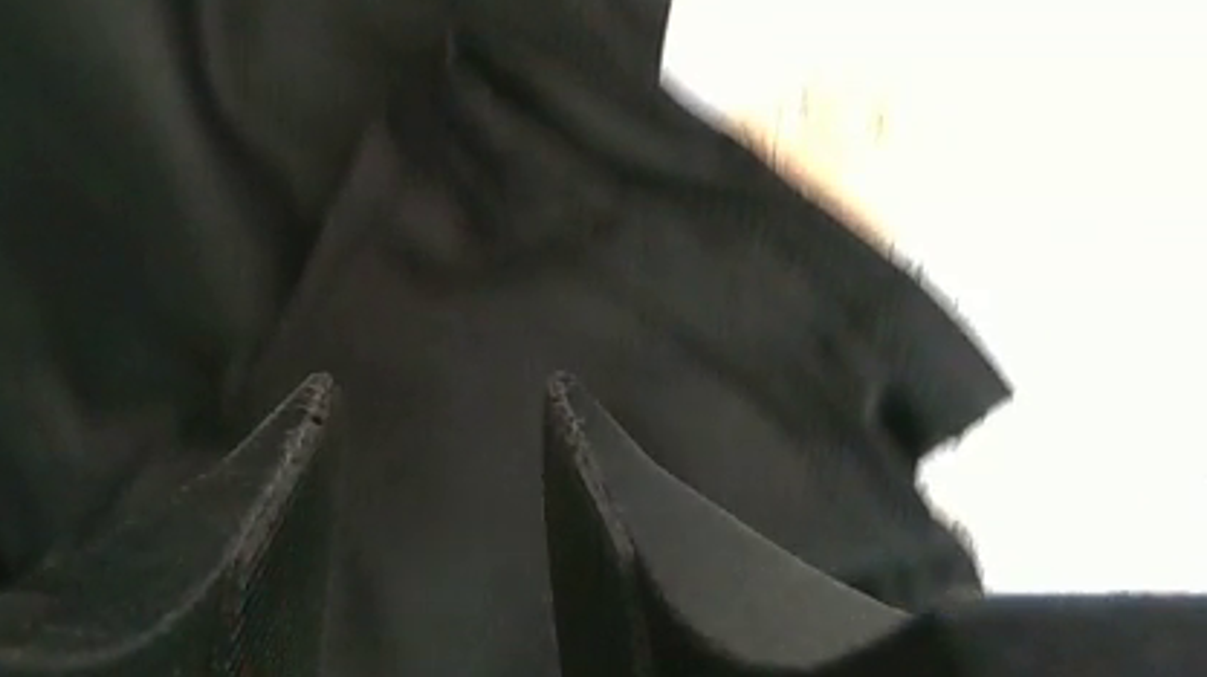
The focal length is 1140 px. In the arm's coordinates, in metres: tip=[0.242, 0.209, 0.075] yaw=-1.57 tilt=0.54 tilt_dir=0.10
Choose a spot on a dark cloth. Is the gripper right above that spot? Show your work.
Dark cloth: pixel (47, 62)
Where the gripper would land: (462, 263)
Gap right in the picture ≈ -0.069 m
Gap up in the picture ≈ 0.035 m
Picture right, in the arm's axes = (cos(yaw), sin(yaw)) = (cos(-1.57), sin(-1.57)) = (0.001, -1.000)
Picture up, in the arm's axes = (-sin(yaw), cos(yaw)) = (1.000, 0.001)
Move = gap right × picture right + gap up × picture up = -0.069 × (0.001, -1.000) + 0.035 × (1.000, 0.001) = (0.035, 0.069) m
New position = tip + move = (0.242, 0.209) + (0.035, 0.069) = (0.277, 0.278) m
Distance to move = √(0.035² + 0.069²) = 0.077 m
Lined up (within 0.02 m)? 0.077 ≥ 0.02, so no
